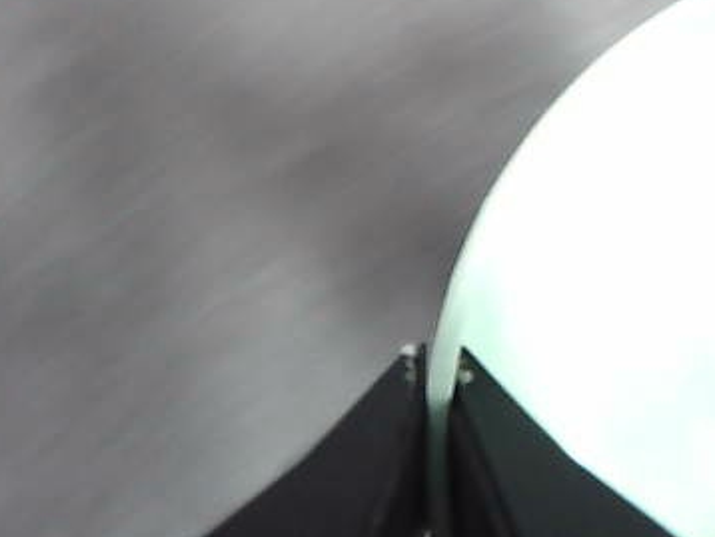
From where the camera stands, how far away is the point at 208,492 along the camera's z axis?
31.4cm

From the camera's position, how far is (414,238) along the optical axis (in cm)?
34.2

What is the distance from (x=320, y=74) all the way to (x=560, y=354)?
218 millimetres

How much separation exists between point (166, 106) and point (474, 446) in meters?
0.27

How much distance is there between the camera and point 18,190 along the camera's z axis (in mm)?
329

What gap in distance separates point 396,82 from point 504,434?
0.27 meters

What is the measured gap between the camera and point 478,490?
0.309 ft

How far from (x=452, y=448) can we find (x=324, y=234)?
0.23 metres

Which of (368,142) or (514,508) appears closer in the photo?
(514,508)

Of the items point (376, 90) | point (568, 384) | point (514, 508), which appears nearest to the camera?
point (514, 508)

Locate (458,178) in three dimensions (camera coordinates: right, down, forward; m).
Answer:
(0.039, -0.035, 0.350)

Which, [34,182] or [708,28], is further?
[34,182]

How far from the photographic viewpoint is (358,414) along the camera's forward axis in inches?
4.30

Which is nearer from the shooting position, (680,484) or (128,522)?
(680,484)

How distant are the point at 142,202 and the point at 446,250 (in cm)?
11.2

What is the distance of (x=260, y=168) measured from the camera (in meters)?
0.34

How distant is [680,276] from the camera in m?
0.17

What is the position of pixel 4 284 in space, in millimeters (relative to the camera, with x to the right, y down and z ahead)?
(-118, 5, 321)

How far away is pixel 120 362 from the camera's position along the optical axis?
0.32 m

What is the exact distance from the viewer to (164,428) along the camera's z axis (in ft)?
1.04

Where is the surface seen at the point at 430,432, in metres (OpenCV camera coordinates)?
(0.010, 0.021, 0.120)

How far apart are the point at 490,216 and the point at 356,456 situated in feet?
0.12

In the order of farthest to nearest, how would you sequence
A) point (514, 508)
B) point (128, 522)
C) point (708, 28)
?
1. point (128, 522)
2. point (708, 28)
3. point (514, 508)
